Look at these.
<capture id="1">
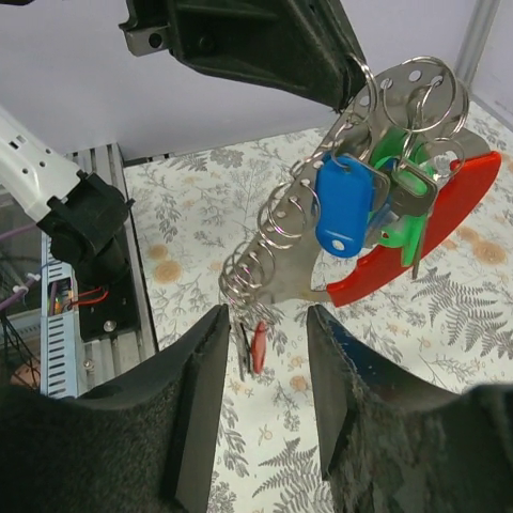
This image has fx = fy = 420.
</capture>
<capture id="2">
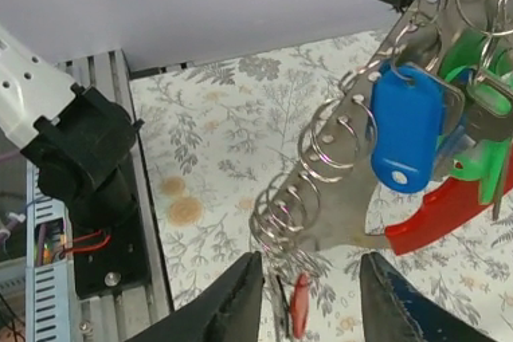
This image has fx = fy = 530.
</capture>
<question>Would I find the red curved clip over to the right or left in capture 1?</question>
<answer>right</answer>
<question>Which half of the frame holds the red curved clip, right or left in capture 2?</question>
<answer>right</answer>
